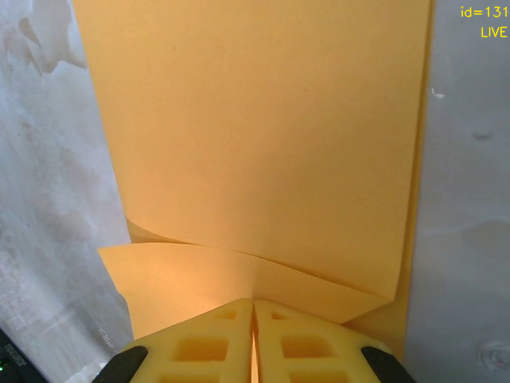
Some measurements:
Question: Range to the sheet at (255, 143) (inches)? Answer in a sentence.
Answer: The estimated depth of the sheet at (255, 143) from the camera is 2.9 inches.

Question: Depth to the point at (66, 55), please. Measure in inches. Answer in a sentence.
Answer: The camera sees the point at (66, 55) at a depth of 4.3 inches.

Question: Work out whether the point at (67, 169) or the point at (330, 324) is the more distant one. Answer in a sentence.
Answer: Out of the point at (67, 169) and the point at (330, 324), the one further from the camera is the point at (67, 169).

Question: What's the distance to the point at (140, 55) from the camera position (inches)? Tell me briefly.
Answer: The depth of the point at (140, 55) is 3.4 inches.

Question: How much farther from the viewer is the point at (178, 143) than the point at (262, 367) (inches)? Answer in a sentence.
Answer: The extra depth of the point at (178, 143) over the point at (262, 367) is 1.2 inches.

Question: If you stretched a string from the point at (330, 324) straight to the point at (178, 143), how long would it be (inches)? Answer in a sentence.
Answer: The distance separating the point at (330, 324) and the point at (178, 143) is roughly 2.4 inches.

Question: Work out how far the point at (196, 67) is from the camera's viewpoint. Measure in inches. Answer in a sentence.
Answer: Measured from the camera, the point at (196, 67) is 3.0 inches away.

